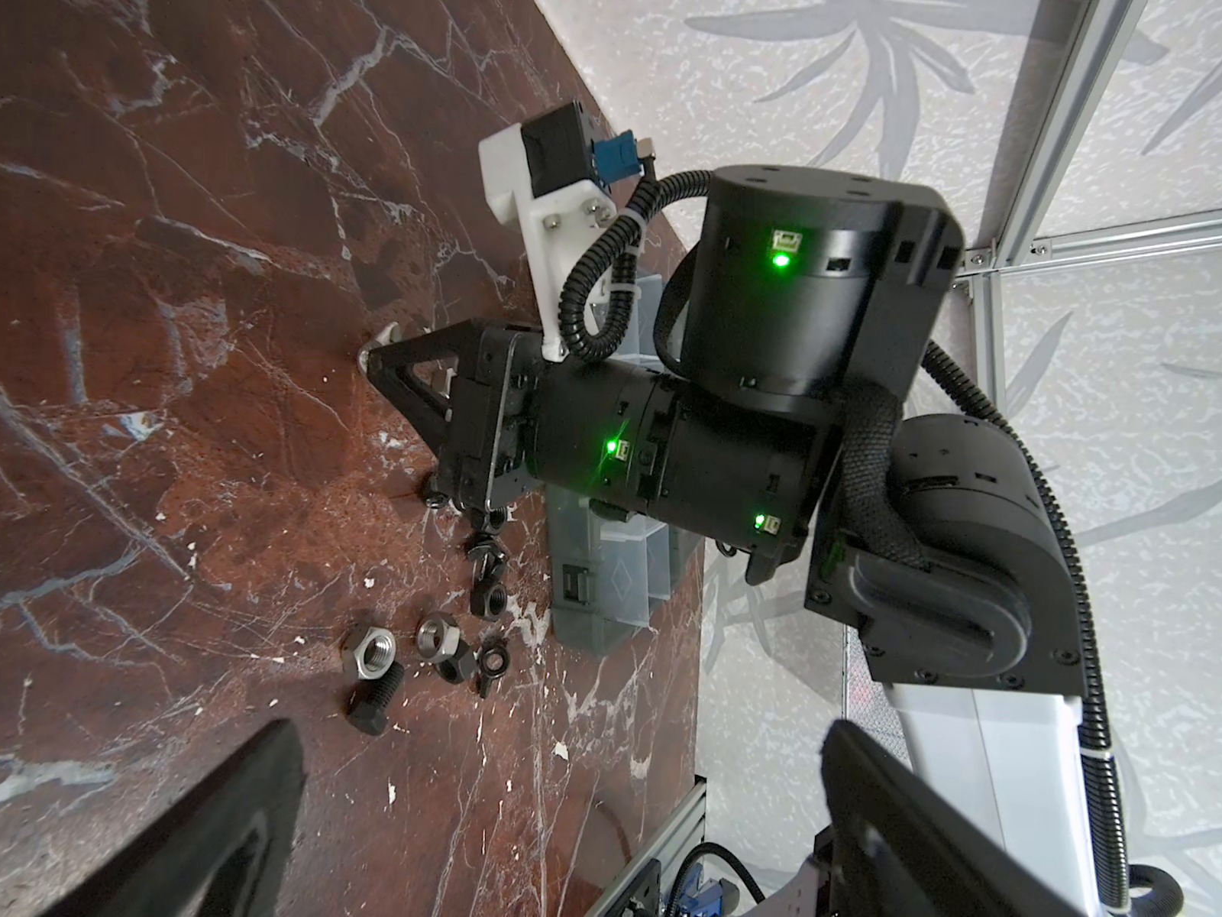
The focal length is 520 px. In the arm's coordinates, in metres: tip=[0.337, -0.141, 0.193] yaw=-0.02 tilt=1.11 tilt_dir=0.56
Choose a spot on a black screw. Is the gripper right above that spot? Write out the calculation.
Black screw: at (373, 708)
Spot straight below the gripper: (128, 621)
Gap right in the picture ≈ 0.096 m
Gap up in the picture ≈ -0.058 m
Picture right, in the arm's axes = (cos(yaw), sin(yaw)) = (cos(-0.02), sin(-0.02)) = (1.000, -0.020)
Picture up, in the arm's axes = (-sin(yaw), cos(yaw)) = (0.020, 1.000)
Move = gap right × picture right + gap up × picture up = 0.096 × (1.000, -0.020) + (-0.058) × (0.020, 1.000) = (0.095, -0.060) m
Target = tip + move = (0.337, -0.141) + (0.095, -0.060) = (0.432, -0.201) m
Length of the move = √(0.095² + (-0.060)²) = 0.112 m
Lined up (within 0.02 m)? 0.112 ≥ 0.02, so no
